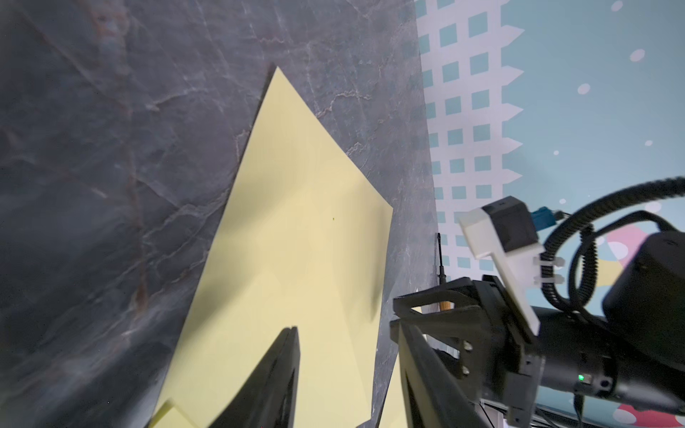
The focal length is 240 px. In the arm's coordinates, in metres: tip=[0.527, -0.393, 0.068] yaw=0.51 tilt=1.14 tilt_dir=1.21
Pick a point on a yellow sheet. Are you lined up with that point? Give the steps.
Yellow sheet: pixel (296, 265)
Going straight down, the gripper lands at: (263, 323)
Error right in the picture ~ 0.021 m
Error up in the picture ~ 0.026 m
Picture right, in the arm's axes = (cos(yaw), sin(yaw)) = (cos(0.51), sin(0.51)) = (0.873, 0.488)
Picture up, in the arm's axes = (-sin(yaw), cos(yaw)) = (-0.488, 0.873)
Move = error right * picture right + error up * picture up = 0.021 * (0.873, 0.488) + 0.026 * (-0.488, 0.873) = (0.006, 0.033) m
Target = tip + move = (0.527, -0.393) + (0.006, 0.033) = (0.533, -0.360) m
Distance to move = sqrt(0.006**2 + 0.033**2) = 0.034 m
Lined up (within 0.02 m)? 0.034 >= 0.02, so no
